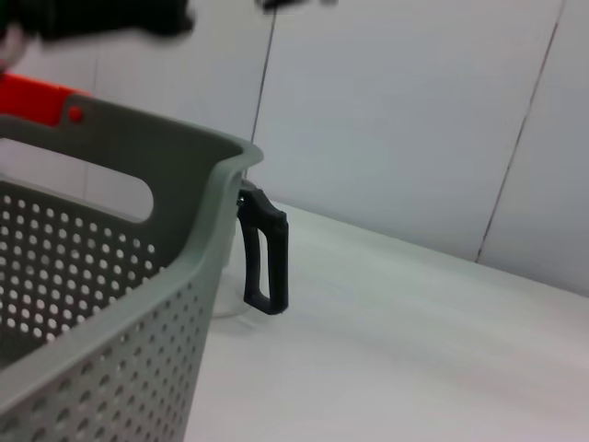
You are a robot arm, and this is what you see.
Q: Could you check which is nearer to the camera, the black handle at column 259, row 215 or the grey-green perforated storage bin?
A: The grey-green perforated storage bin.
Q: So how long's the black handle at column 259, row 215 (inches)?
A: 4.1 inches.
